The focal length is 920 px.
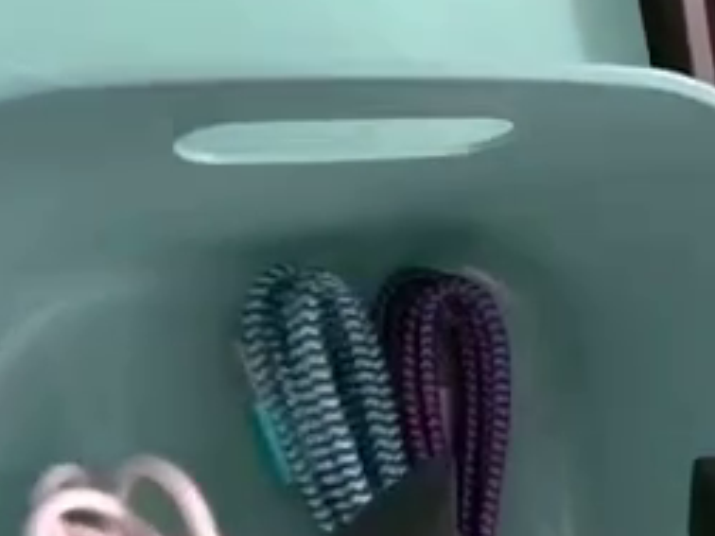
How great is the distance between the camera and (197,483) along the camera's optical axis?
172mm

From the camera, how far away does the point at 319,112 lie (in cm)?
12.0

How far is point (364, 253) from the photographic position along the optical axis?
0.598 feet

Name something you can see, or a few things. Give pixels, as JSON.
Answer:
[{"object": "purple cable", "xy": [458, 387]}, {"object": "blue braided cable", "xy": [316, 401]}]

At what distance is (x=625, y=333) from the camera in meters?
0.171

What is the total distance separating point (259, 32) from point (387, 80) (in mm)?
83

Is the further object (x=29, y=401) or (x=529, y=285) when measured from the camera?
(x=529, y=285)

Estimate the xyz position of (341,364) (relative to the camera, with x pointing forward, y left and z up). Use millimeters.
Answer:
(175, 2, -18)

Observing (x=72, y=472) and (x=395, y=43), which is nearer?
(x=72, y=472)

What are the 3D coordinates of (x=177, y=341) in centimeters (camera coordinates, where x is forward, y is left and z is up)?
(17.3, 3.2, -1.4)

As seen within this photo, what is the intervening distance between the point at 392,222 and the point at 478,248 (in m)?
0.020

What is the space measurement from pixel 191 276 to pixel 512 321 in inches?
2.51

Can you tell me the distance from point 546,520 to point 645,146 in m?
0.091

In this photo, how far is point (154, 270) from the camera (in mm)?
174

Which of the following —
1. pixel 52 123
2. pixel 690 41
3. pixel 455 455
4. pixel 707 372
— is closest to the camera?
pixel 52 123

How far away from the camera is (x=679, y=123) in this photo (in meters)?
0.128

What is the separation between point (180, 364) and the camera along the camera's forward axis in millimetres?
173

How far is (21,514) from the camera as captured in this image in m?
0.163
